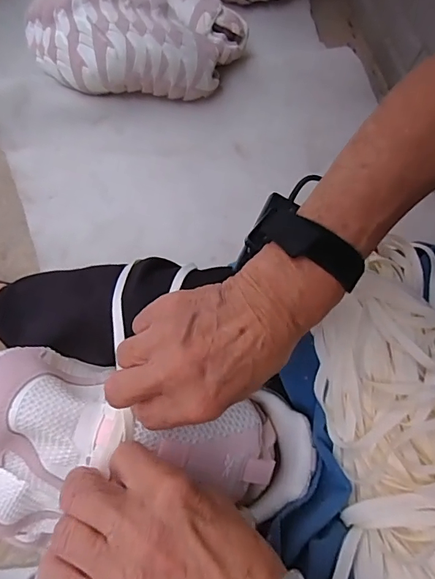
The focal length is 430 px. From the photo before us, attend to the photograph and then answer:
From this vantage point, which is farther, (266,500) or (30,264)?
(30,264)

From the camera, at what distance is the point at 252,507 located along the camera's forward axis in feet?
1.102

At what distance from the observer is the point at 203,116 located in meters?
0.869

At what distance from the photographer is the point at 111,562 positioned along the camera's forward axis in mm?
219

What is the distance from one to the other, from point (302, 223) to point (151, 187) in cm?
62.3

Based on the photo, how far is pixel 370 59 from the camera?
0.991m

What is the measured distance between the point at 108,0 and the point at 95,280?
2.071 feet

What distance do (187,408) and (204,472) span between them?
8.2 cm

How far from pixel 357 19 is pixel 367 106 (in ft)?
0.889

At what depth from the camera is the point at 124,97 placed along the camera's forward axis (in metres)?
0.851

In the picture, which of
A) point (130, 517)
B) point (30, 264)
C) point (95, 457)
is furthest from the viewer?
point (30, 264)

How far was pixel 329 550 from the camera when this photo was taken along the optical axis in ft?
1.035

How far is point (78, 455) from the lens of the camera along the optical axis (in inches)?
11.60

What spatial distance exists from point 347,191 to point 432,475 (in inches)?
7.72

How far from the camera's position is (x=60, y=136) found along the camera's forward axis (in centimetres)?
83.0

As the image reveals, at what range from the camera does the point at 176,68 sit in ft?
2.559

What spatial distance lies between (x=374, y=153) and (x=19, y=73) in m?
0.891

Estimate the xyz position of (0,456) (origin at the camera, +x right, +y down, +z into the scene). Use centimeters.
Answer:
(-14.6, 10.7, 30.6)

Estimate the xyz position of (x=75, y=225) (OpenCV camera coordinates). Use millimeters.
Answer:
(-265, -126, 783)

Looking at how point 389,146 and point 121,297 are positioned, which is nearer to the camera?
point 389,146

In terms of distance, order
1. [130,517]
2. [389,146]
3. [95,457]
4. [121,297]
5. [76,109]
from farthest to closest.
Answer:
[76,109], [121,297], [95,457], [389,146], [130,517]

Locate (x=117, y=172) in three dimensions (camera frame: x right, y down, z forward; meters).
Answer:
(-0.201, -0.239, 0.828)
